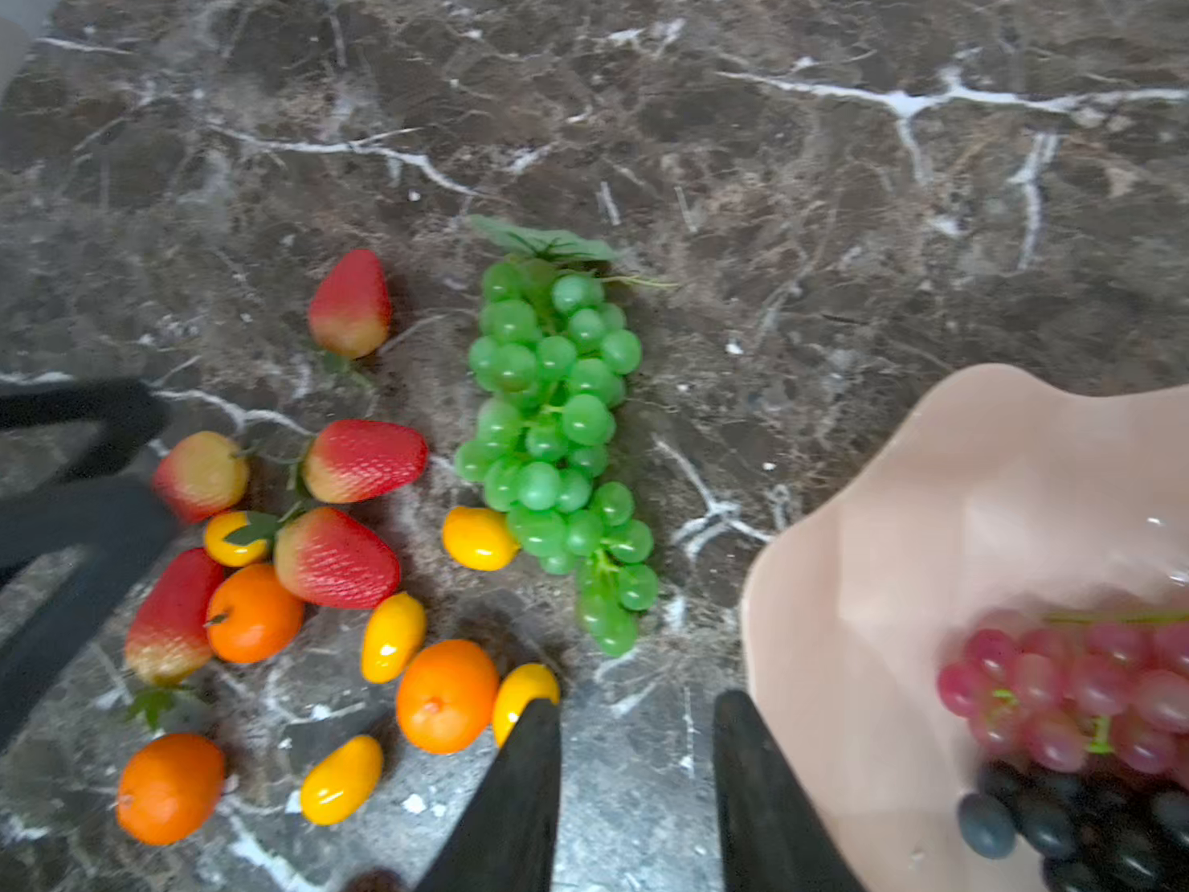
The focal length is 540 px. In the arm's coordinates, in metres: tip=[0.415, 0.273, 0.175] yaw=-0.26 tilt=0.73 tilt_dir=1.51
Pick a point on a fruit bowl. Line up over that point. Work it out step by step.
Fruit bowl: at (1037, 498)
Spot straight below the gripper: (695, 621)
Error right in the image ≈ 0.137 m
Error up in the image ≈ 0.046 m
Image right, in the arm's axes = (cos(yaw), sin(yaw)) = (cos(-0.26), sin(-0.26)) = (0.966, -0.257)
Image up, in the arm's axes = (-sin(yaw), cos(yaw)) = (0.257, 0.966)
Move = error right × image right + error up × image up = 0.137 × (0.966, -0.257) + 0.046 × (0.257, 0.966) = (0.144, 0.009) m
Target = tip + move = (0.415, 0.273) + (0.144, 0.009) = (0.559, 0.282) m
Distance to move = √(0.144² + 0.009²) = 0.144 m
Already lined up (within 0.02 m)? 0.144 ≥ 0.02, so no
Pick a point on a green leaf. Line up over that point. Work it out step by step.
Green leaf: at (555, 244)
Spot straight below the gripper: (695, 621)
Error right in the image ≈ -0.060 m
Error up in the image ≈ 0.166 m
Image right, in the arm's axes = (cos(yaw), sin(yaw)) = (cos(-0.26), sin(-0.26)) = (0.966, -0.257)
Image up, in the arm's axes = (-sin(yaw), cos(yaw)) = (0.257, 0.966)
Move = error right × image right + error up × image up = -0.060 × (0.966, -0.257) + 0.166 × (0.257, 0.966) = (-0.015, 0.176) m
Target = tip + move = (0.415, 0.273) + (-0.015, 0.176) = (0.400, 0.449) m
Distance to move = √((-0.015)² + 0.176²) = 0.177 m
Already lined up (within 0.02 m)? 0.177 ≥ 0.02, so no
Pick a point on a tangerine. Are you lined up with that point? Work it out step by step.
Tangerine: at (448, 689)
Spot straight below the gripper: (695, 621)
Error right in the image ≈ -0.103 m
Error up in the image ≈ -0.024 m
Image right, in the arm's axes = (cos(yaw), sin(yaw)) = (cos(-0.26), sin(-0.26)) = (0.966, -0.257)
Image up, in the arm's axes = (-sin(yaw), cos(yaw)) = (0.257, 0.966)
Move = error right × image right + error up × image up = -0.103 × (0.966, -0.257) + (-0.024) × (0.257, 0.966) = (-0.106, 0.003) m
Target = tip + move = (0.415, 0.273) + (-0.106, 0.003) = (0.309, 0.276) m
Distance to move = √((-0.106)² + 0.003²) = 0.106 m
Lined up (within 0.02 m)? 0.106 ≥ 0.02, so no
